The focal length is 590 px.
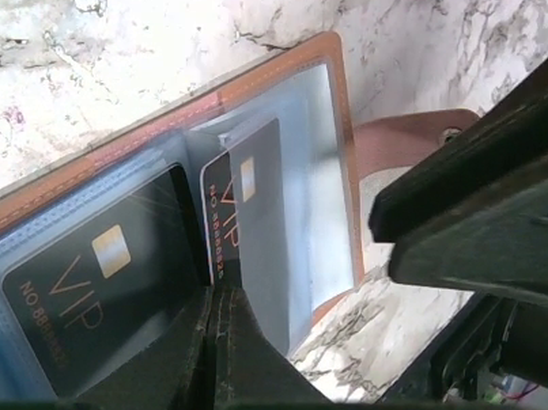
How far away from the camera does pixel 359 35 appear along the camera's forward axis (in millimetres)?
215

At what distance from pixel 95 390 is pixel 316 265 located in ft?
0.461

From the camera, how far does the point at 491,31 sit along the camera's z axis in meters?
0.301

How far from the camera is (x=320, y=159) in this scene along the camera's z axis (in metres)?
0.205

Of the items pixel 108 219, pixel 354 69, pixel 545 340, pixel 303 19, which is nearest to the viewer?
pixel 108 219

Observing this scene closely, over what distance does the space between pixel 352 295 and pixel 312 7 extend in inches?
4.84

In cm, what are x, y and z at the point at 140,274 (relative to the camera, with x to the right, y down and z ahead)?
(-3.4, 1.8, 14.7)

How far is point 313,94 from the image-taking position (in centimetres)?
19.6

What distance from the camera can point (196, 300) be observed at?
128 millimetres

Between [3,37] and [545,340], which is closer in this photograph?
[3,37]

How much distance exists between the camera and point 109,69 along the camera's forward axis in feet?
0.456

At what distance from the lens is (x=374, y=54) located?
0.225 meters

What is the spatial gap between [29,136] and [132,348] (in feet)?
0.192

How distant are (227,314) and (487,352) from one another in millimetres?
319

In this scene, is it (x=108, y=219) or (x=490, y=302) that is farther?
(x=490, y=302)

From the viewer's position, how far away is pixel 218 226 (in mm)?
157

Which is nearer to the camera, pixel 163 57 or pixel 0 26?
pixel 0 26

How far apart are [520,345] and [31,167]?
0.349 metres

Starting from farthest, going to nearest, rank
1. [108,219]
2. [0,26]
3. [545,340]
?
[545,340] → [108,219] → [0,26]

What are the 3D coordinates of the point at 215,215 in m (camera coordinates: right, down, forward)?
(-0.016, 0.003, 0.155)

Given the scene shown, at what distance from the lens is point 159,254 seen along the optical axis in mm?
152

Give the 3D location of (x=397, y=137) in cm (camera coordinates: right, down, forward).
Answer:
(4.8, -2.6, 23.6)
